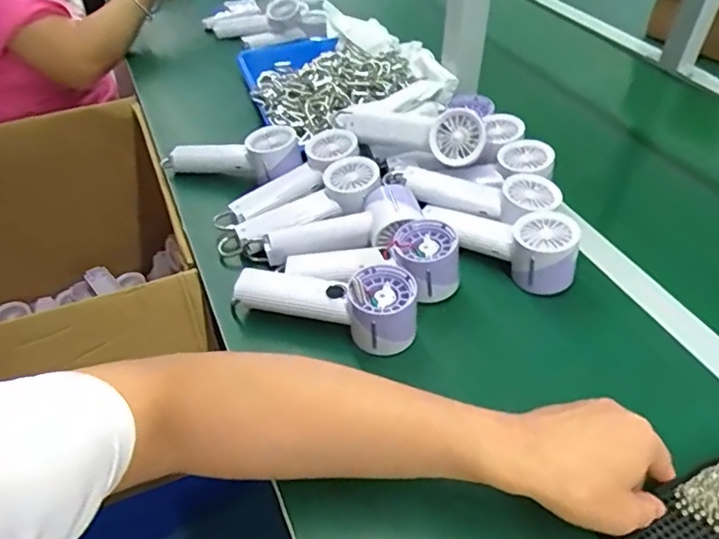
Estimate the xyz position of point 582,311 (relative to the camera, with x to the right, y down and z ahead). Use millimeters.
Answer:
(228, 43, 569)

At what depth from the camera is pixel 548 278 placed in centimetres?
56.5

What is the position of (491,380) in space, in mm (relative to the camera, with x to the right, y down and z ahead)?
(138, 116, 579)

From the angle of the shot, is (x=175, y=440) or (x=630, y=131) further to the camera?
(x=630, y=131)

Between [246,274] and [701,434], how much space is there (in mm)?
442

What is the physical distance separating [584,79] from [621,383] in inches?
28.93

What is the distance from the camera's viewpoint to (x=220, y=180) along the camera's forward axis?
0.726 m

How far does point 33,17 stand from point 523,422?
928 mm

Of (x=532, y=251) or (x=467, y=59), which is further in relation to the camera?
(x=467, y=59)

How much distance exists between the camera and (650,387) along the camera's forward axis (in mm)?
527

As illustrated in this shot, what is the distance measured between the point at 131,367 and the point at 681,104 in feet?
3.385

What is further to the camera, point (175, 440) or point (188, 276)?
point (188, 276)

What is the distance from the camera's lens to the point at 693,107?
0.994 metres

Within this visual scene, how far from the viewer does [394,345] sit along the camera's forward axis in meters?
0.519

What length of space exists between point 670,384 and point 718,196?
2.198ft

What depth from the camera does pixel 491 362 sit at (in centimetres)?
58.2

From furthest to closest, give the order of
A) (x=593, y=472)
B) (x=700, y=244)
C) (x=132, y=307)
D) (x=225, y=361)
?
(x=700, y=244), (x=132, y=307), (x=225, y=361), (x=593, y=472)

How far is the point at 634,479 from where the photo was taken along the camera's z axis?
354mm

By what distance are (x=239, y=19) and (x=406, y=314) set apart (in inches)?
31.92

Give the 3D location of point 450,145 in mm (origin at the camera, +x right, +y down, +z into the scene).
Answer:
(105, -143, 641)

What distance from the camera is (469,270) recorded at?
58.2 cm

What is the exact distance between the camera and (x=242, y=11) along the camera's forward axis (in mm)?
1083

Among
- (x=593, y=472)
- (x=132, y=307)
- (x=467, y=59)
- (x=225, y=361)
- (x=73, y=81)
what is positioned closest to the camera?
(x=593, y=472)
